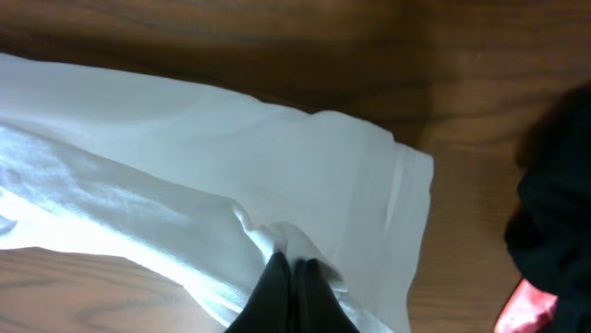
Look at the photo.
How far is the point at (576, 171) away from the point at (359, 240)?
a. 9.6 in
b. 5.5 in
b
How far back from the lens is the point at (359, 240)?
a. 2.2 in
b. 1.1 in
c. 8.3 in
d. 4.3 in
c
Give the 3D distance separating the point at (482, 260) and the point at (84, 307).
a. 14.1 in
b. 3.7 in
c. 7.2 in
a
